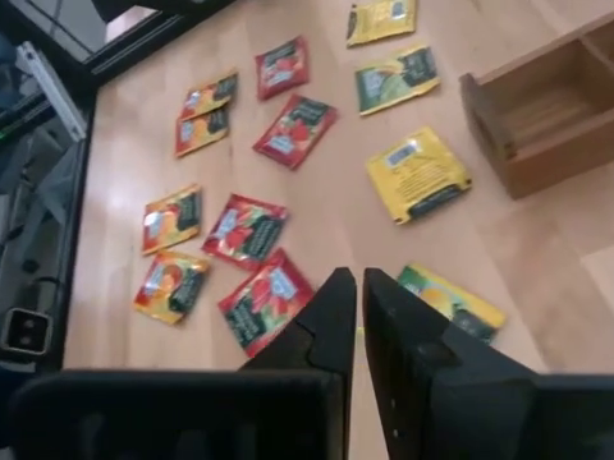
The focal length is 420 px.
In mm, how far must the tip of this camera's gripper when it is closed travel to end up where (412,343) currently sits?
38

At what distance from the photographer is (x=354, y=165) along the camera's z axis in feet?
1.23

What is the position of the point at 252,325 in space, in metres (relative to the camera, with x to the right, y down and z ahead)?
(-0.044, 0.078, 0.343)

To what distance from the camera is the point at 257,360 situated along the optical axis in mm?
64

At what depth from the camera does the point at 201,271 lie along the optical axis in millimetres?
395

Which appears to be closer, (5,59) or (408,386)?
(408,386)

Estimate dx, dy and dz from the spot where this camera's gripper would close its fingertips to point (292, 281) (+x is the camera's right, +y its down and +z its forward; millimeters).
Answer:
(-24, 25, 234)

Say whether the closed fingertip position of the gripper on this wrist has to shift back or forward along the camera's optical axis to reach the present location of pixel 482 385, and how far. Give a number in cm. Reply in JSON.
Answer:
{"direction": "back", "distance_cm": 5.6}

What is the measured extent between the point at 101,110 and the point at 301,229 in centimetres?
45.7

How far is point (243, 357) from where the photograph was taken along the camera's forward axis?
33.8cm

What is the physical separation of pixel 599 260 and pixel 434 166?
5.13 inches

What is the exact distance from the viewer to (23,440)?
0.120 ft

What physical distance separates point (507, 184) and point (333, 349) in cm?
26.1

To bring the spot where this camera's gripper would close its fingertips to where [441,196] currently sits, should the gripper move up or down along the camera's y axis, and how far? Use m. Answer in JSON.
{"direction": "up", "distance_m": 0.044}

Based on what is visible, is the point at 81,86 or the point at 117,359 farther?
the point at 81,86

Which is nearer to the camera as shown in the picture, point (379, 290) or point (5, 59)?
point (379, 290)

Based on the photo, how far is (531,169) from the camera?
0.27 metres

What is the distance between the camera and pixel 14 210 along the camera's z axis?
7.578 ft

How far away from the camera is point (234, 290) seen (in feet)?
1.22

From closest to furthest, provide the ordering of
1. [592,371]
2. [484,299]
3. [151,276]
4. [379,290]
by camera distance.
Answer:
[379,290]
[592,371]
[484,299]
[151,276]

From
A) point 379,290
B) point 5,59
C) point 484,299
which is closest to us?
point 379,290

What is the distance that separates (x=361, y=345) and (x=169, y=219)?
261 millimetres

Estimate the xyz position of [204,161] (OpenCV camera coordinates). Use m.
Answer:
(-0.117, -0.078, 0.474)

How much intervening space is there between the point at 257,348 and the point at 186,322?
8.7 centimetres

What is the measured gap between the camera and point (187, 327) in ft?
1.24

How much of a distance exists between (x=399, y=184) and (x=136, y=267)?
28.9 centimetres

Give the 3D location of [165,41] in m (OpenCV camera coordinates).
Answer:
(-0.220, -0.294, 0.647)
